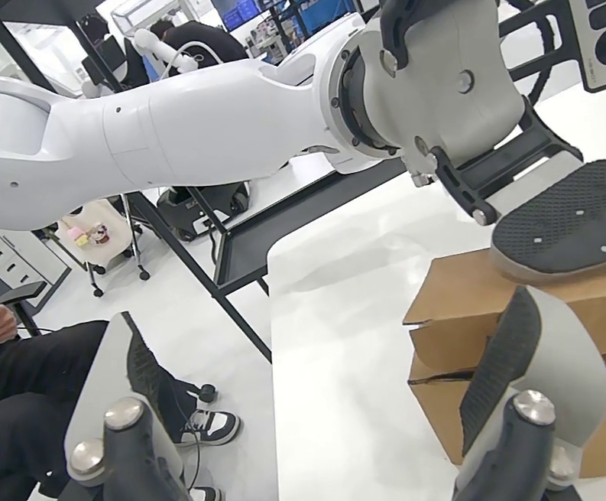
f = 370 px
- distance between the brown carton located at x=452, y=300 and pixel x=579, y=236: 2.0 in
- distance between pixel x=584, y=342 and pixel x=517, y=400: 0.8 in
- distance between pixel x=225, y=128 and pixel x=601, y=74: 9.1 in
